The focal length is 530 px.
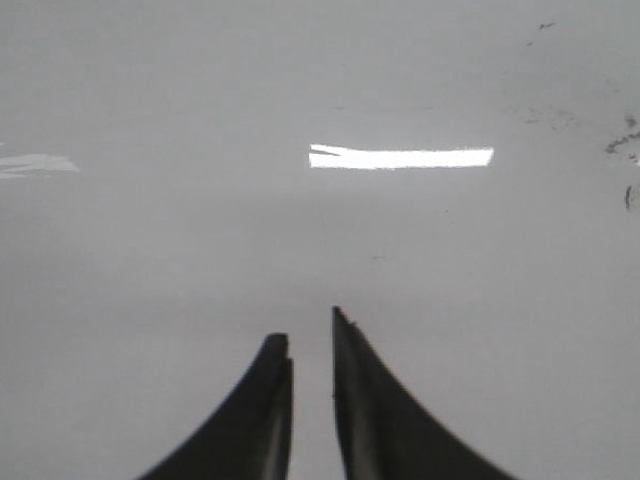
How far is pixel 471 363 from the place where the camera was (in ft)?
1.175

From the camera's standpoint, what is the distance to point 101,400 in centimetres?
37.8

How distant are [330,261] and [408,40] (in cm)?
15.1

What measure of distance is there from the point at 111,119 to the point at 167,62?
2.15 inches

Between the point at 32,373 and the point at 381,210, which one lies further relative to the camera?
the point at 32,373

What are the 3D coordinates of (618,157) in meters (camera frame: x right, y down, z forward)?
(0.186, -0.052, 0.340)

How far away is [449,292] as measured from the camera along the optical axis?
354mm

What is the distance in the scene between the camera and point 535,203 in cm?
34.6

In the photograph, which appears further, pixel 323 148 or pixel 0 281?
pixel 0 281

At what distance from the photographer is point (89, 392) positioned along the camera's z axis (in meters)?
0.378

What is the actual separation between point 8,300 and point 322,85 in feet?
0.873

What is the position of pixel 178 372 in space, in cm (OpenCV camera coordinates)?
(-9.8, 9.2, 37.2)

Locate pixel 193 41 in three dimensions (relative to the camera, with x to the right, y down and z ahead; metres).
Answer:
(-0.083, -0.131, 0.348)

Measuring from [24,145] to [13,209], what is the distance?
0.148 feet

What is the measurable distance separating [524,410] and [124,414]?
27.2 cm

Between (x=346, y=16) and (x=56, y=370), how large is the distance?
1.025 ft

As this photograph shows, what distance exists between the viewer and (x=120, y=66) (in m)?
0.353

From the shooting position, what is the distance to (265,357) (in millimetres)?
101

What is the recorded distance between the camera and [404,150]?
347mm

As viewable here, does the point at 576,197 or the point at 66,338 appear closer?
the point at 576,197

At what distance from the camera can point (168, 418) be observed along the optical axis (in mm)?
376
